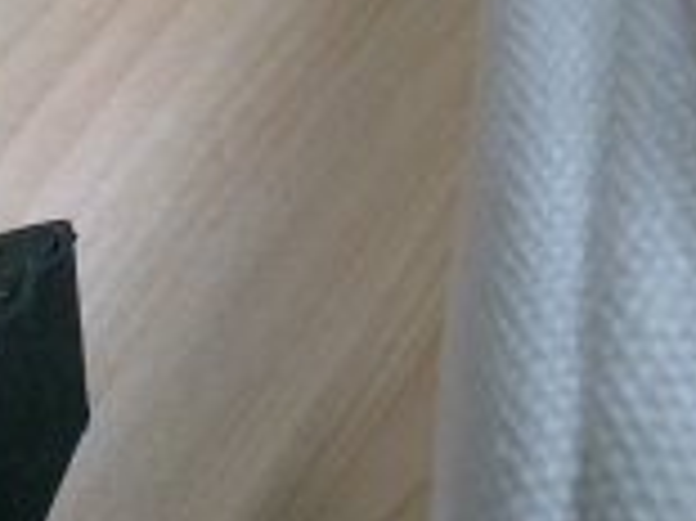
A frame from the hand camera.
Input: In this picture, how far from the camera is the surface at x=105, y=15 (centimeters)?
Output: Maybe 18.4 centimeters.
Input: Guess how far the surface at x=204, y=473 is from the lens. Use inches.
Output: Depth: 5.5 inches.
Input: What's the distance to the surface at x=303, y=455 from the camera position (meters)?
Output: About 0.143 meters from the camera.
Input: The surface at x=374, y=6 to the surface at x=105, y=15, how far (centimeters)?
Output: Roughly 5.2 centimeters in a straight line.
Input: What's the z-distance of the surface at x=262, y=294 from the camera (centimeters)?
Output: Looks like 15.6 centimeters.
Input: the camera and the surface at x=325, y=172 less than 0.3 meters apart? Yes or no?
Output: Yes.
